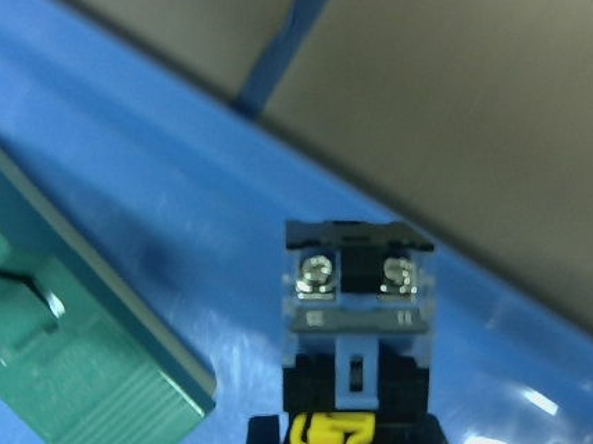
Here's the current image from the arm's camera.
If I'm looking through this camera, how far away is the spot at pixel 215,154? No need to be exact. Reply in plain English.
=> The spot at pixel 215,154 lies at roughly 19 cm from the camera.
Quick check: how far is the spot at pixel 417,242 from the spot at pixel 106,272? No need to be exact. Reply in plain English.
=> Measured point to point, the spot at pixel 417,242 and the spot at pixel 106,272 are 12 cm apart.
Please tell me the depth of the spot at pixel 417,242 as seen from the camera. No need to be exact. Reply in plain English.
=> Looking through the camera, the spot at pixel 417,242 is about 13 cm away.
How far does the spot at pixel 254,203 lie from the point of view of this shot? No need to be exact. Reply in plain English.
=> In this image, the depth of the spot at pixel 254,203 is roughly 21 cm.
Work out how far the spot at pixel 106,272 is from the camera's viewpoint. No need to be exact. Reply in plain English.
=> The spot at pixel 106,272 is at a depth of 21 cm.
Compute the depth of the spot at pixel 545,397 in camera coordinates. No need to be exact. Reply in plain English.
=> Looking through the camera, the spot at pixel 545,397 is about 23 cm away.
How far does the spot at pixel 586,403 lie from the point of view of this shot? No need to be exact. Reply in plain English.
=> Measured from the camera, the spot at pixel 586,403 is 21 cm away.
